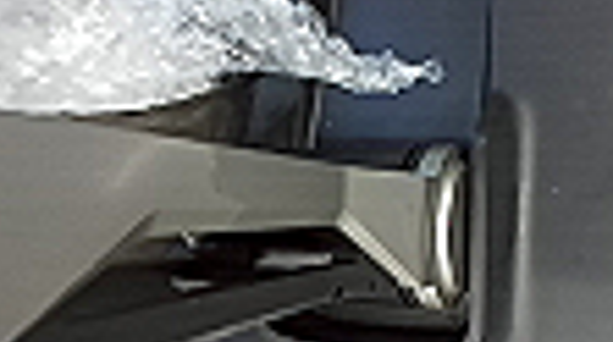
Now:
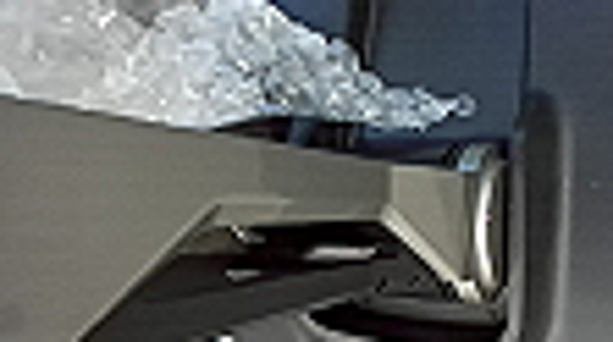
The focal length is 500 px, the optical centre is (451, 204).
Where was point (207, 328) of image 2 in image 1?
moved
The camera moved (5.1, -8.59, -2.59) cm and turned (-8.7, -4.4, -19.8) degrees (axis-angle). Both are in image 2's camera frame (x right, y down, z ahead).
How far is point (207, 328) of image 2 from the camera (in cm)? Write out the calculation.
Same point in image 1: it moved, so can't triangulate
Estimated depth ≈ 17.1 cm
